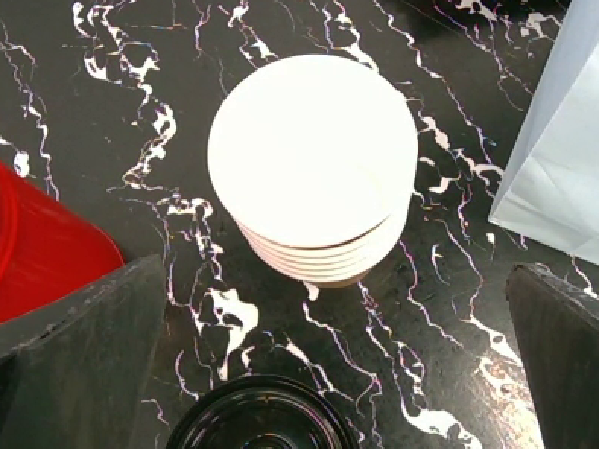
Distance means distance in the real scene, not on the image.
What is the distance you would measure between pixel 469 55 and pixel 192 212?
23.0 cm

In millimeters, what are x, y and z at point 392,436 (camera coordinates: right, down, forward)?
(56, 127, 356)

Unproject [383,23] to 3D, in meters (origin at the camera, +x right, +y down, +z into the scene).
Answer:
(0.064, -0.153, 0.442)

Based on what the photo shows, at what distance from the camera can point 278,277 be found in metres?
0.39

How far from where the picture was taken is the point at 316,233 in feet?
0.78

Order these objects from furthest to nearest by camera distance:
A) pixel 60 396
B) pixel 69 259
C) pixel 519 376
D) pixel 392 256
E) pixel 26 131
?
pixel 26 131, pixel 392 256, pixel 519 376, pixel 69 259, pixel 60 396

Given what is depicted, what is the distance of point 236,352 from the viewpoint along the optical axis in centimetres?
38.2

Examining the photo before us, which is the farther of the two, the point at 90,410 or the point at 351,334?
the point at 351,334

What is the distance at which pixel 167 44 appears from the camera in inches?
17.98

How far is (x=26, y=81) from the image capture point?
1.510 ft

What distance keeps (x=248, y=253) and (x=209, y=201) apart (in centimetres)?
4.7

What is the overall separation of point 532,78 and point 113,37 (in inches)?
12.56

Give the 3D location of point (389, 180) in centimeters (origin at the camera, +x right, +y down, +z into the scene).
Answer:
(3.7, -1.8, 24.0)

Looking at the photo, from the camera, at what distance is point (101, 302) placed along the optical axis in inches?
4.50

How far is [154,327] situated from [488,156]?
31.2 cm

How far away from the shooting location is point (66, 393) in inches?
3.97

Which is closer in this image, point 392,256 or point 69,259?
point 69,259

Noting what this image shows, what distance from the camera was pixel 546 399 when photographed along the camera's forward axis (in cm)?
12.3

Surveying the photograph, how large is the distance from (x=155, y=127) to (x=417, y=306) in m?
0.23

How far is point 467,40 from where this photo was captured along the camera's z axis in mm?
429

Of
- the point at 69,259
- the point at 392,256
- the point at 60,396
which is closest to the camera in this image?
the point at 60,396

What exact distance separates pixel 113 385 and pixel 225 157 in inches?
5.76
